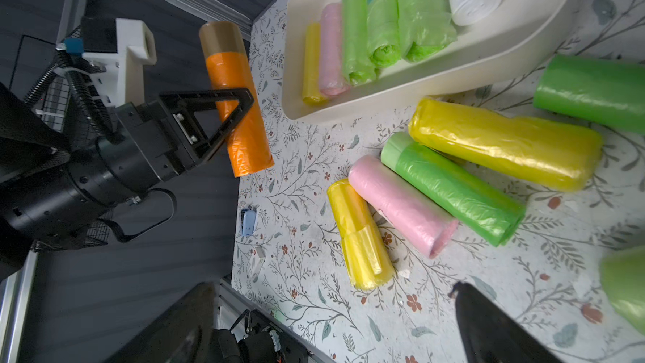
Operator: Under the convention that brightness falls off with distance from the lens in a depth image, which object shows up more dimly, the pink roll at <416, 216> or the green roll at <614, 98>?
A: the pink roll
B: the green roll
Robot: A
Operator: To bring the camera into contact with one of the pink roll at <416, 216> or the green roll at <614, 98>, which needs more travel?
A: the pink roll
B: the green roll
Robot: A
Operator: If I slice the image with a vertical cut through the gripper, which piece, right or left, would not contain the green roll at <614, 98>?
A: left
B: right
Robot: A
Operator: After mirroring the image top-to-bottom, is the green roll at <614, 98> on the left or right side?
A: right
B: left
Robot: A
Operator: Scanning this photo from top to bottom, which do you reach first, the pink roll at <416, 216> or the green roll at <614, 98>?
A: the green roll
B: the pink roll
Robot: A
